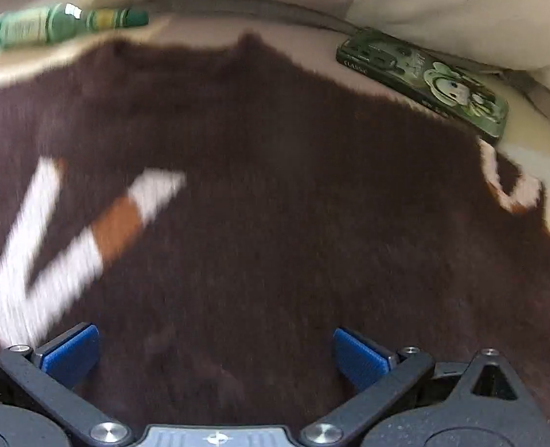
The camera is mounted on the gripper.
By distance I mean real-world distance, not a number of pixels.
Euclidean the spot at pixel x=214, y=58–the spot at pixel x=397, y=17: 171 mm
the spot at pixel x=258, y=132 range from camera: 210 mm
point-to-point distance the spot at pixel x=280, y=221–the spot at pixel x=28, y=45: 398 mm
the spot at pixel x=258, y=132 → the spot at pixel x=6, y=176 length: 172 mm
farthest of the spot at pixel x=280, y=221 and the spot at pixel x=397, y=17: The spot at pixel x=397, y=17
